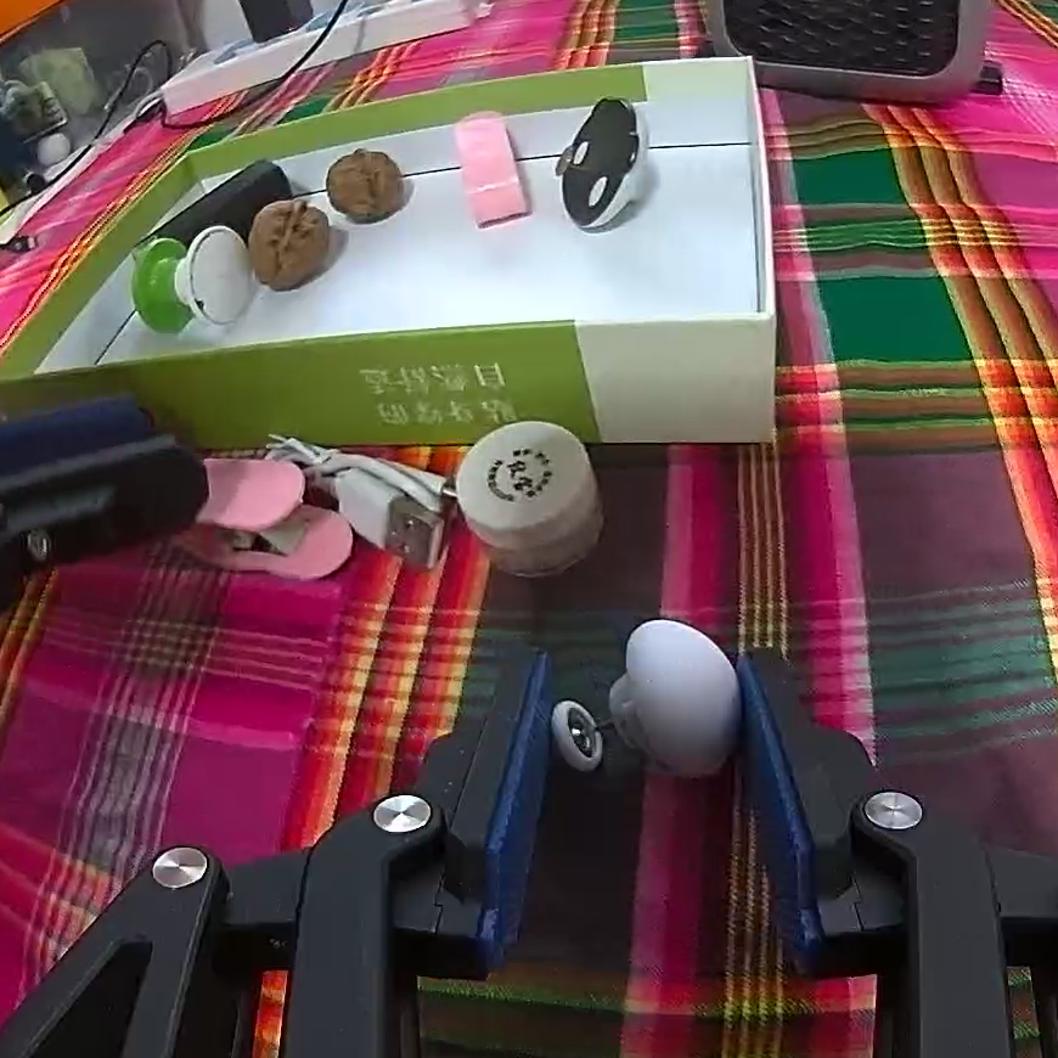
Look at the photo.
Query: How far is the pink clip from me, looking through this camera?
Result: 0.143 metres
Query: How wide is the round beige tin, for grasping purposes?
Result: 0.026 metres
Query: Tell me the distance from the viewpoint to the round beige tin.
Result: 0.139 metres
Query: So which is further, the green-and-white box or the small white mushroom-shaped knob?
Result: the green-and-white box
